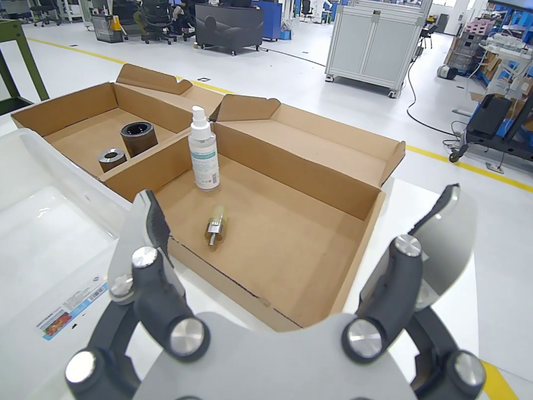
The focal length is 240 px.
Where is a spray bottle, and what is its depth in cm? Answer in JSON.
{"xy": [204, 156], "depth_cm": 37.3}
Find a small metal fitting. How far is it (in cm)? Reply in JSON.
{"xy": [214, 230], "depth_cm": 32.6}
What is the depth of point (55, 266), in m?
0.283
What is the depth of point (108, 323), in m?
0.072
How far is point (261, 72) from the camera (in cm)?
321.5
